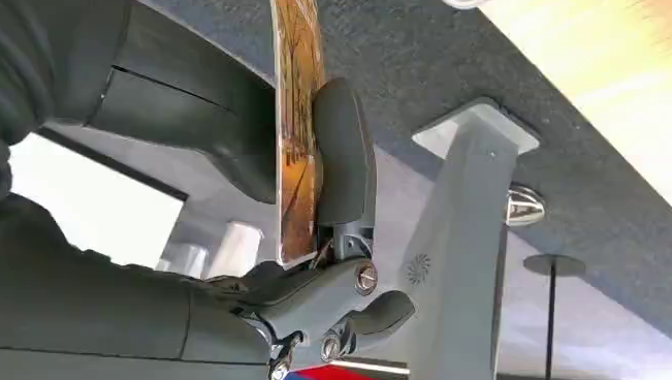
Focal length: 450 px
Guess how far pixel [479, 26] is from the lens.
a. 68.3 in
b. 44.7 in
b. 44.7 in
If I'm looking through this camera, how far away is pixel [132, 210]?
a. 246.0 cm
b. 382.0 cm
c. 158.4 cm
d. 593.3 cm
a. 246.0 cm
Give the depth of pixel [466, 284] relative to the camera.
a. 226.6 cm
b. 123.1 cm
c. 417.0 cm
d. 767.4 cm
b. 123.1 cm
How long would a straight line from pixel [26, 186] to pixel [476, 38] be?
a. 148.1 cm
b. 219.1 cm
b. 219.1 cm
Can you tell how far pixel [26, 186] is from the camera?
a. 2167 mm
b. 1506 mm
a. 2167 mm
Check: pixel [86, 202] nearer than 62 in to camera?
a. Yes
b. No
b. No
